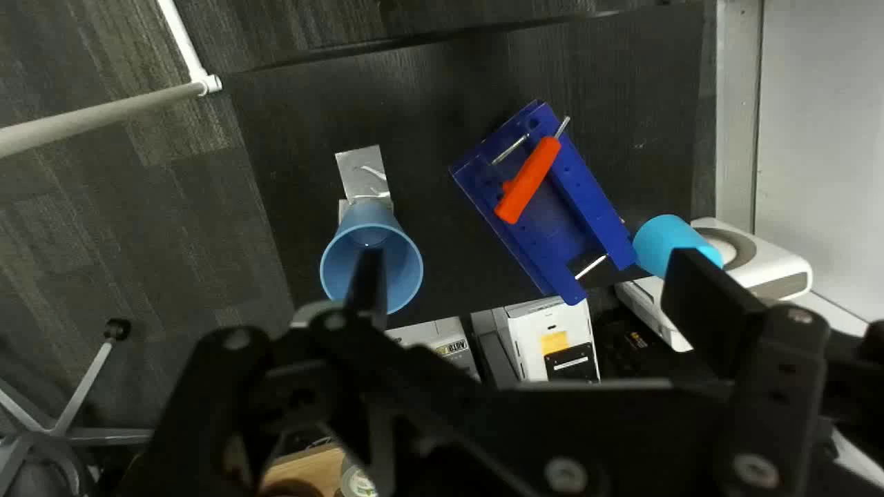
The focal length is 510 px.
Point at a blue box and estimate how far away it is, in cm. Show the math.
Position in the image: (597, 201)
Opposite edges: (503, 242), (592, 175)
Size in the image = √((592 − 503)² + (242 − 175)²) = 111 px
True size ≈ 12.2 cm
Depth = focal length × true size ÷ size in the image = 510 × 12.2 ÷ 111 = 56.1 cm
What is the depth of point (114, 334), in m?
1.60
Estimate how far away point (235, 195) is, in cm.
151.9
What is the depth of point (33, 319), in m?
1.60
